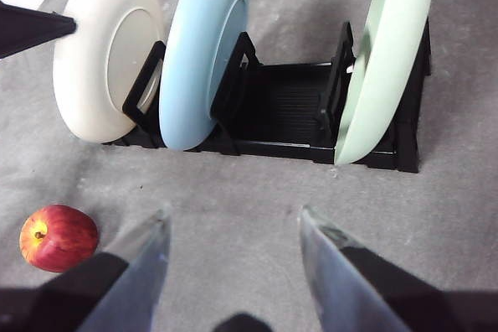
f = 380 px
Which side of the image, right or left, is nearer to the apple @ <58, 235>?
left
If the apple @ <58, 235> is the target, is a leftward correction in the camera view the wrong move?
no
